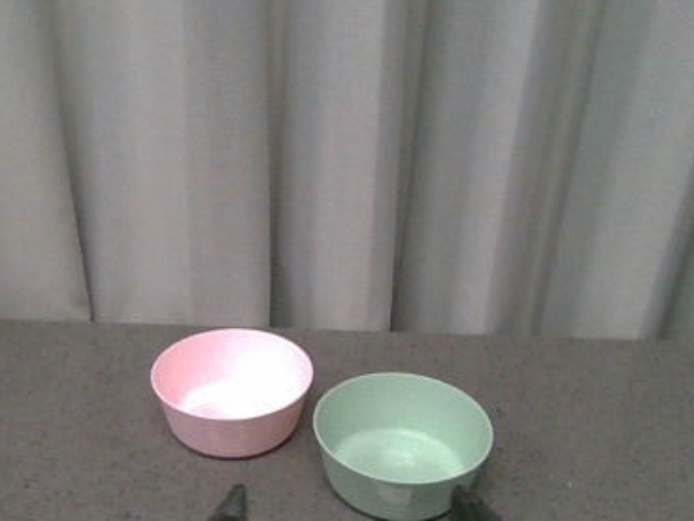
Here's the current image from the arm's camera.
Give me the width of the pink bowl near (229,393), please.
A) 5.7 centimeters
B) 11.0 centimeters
B
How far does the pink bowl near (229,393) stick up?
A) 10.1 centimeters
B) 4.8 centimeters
B
